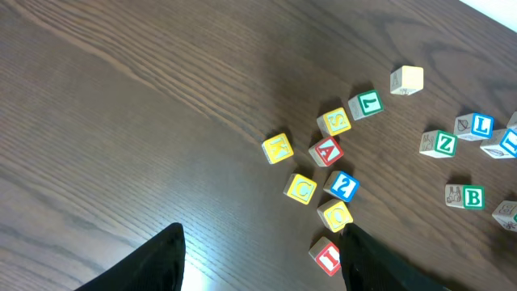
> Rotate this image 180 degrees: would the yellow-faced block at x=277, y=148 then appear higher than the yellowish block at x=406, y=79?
yes
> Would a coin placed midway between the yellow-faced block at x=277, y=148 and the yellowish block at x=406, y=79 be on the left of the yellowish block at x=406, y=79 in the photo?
yes
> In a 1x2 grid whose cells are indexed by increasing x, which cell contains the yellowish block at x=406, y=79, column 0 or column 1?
column 1
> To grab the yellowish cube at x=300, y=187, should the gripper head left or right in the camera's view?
right
